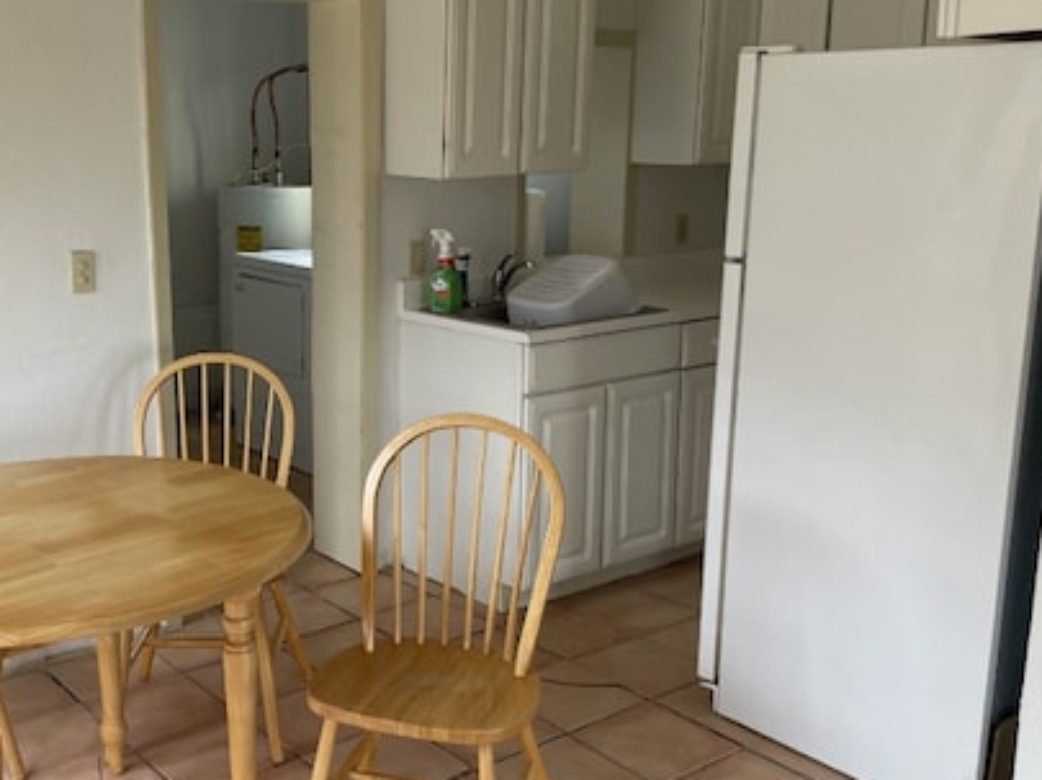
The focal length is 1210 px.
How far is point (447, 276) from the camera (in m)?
3.809
